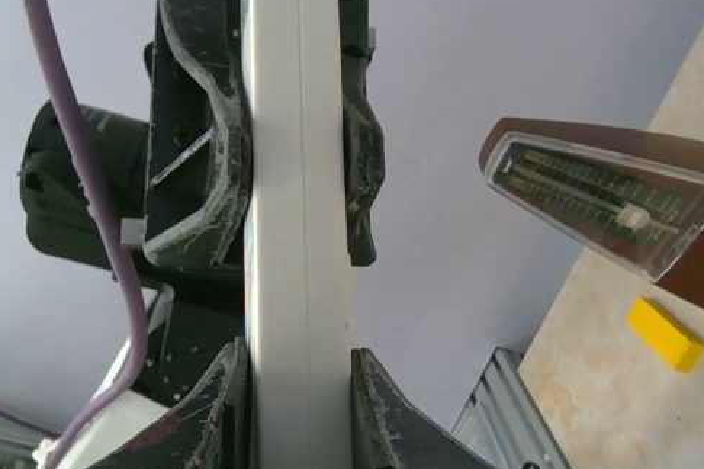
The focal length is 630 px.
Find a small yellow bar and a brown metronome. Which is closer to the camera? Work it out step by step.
Small yellow bar: pixel (678, 347), depth ≈ 45.8 cm
Brown metronome: pixel (669, 202), depth ≈ 39.6 cm
Depths: 39.6 < 45.8
Closer: brown metronome
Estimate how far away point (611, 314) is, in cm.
56.3
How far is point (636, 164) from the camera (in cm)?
39.0
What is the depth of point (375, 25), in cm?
58.9
